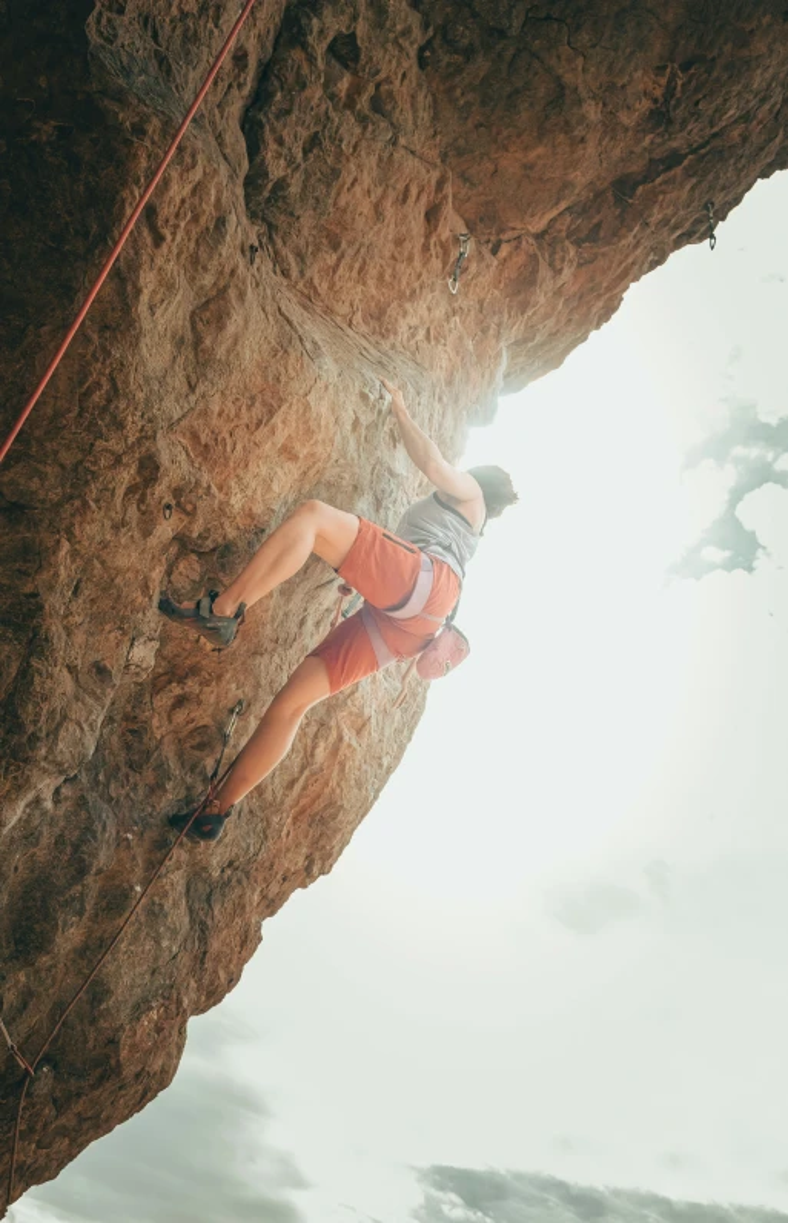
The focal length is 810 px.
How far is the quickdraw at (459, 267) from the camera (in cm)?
501.6
